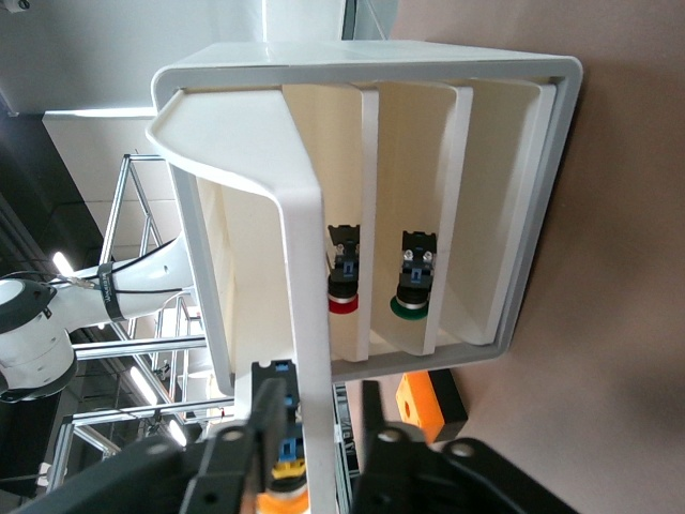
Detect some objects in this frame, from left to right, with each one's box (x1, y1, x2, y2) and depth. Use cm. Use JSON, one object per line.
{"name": "white plastic bin", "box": [149, 42, 581, 513], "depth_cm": 16.3}
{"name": "orange and black box", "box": [396, 369, 468, 443], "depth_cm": 54.1}

